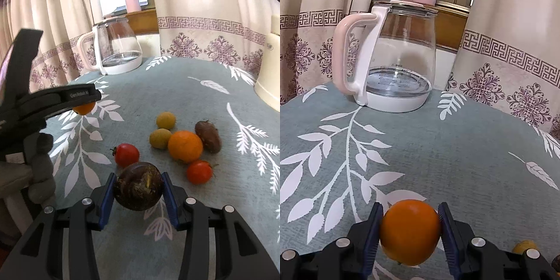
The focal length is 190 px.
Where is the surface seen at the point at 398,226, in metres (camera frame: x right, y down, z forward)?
(-0.012, 0.047, 0.093)

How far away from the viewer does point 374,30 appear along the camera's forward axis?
0.775 feet

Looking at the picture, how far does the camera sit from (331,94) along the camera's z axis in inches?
12.37

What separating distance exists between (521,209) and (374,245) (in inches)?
7.56

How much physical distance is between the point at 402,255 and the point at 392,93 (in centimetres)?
25.2

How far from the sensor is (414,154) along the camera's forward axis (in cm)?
23.2

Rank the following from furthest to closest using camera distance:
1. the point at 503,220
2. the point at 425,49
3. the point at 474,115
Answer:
the point at 474,115
the point at 425,49
the point at 503,220

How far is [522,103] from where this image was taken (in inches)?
18.46

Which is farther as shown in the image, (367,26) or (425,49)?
(425,49)

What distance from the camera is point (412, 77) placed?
0.309m

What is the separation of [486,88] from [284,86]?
25.07 inches

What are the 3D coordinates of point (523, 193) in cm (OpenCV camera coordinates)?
(14.5, 6.9, 21.9)

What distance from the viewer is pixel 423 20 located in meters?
0.255

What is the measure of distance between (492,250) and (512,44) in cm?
49.1

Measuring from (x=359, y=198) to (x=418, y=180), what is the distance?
0.223 feet

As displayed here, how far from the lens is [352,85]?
0.276 meters

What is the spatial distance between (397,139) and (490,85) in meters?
0.349

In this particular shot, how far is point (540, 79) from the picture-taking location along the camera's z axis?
0.411 metres

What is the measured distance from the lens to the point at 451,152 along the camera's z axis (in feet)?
0.833

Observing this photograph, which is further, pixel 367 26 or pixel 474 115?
pixel 474 115

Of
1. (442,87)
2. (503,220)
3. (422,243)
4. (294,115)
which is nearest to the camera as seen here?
(422,243)

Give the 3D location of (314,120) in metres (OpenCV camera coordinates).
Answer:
(-0.150, -0.031, 0.233)

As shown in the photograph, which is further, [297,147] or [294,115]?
[294,115]
